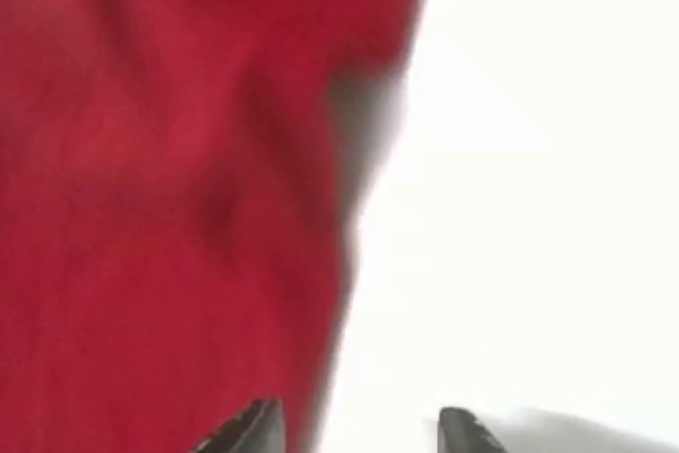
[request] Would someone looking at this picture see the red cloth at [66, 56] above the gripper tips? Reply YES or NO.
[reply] YES
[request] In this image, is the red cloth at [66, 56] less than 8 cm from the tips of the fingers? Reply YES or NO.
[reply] NO
